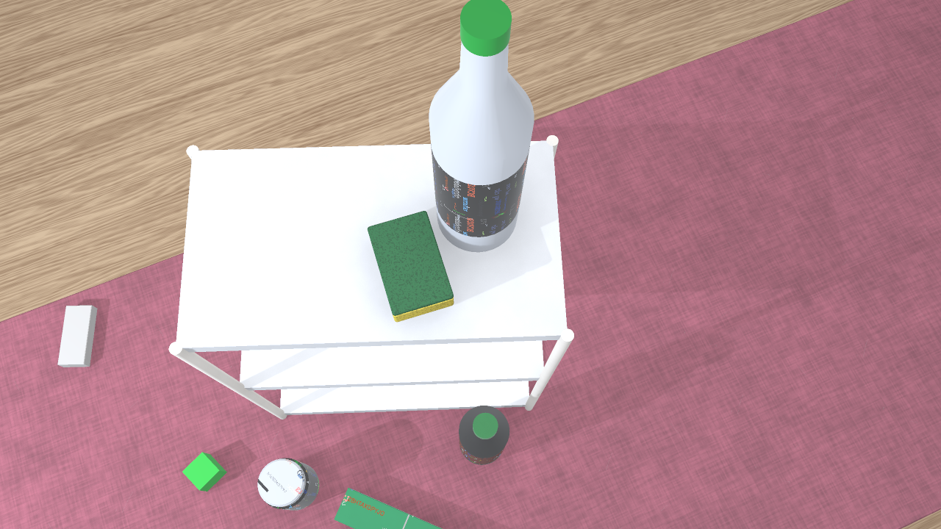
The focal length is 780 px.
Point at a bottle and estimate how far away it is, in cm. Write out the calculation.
Position in the image: (480, 134)
Edge pixels: (429, 126), (533, 126)
Size in the image = 533 - 429 = 104 px
Physical size ≈ 7.3 cm
Depth = focal length × physical size / size in the image = 780 × 7.3 / 104 = 54.8 cm
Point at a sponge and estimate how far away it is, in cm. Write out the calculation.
Position in the image: (411, 266)
Edge pixels: (397, 218), (425, 313)
Size in the image = √((425 - 397)² + (313 - 218)²) = 99 px
Physical size ≈ 9.0 cm
Depth = focal length × physical size / size in the image = 780 × 9.0 / 99 = 70.9 cm
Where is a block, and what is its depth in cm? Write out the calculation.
Position in the image: (77, 336)
Edge pixels: (73, 366), (81, 305)
Size in the image = √((81 - 73)² + (366 - 305)²) = 62 px
Physical size ≈ 8.9 cm
Depth = focal length × physical size / size in the image = 780 × 8.9 / 62 = 112.0 cm
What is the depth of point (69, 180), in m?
2.070
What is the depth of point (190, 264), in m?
0.721
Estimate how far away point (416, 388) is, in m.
1.105
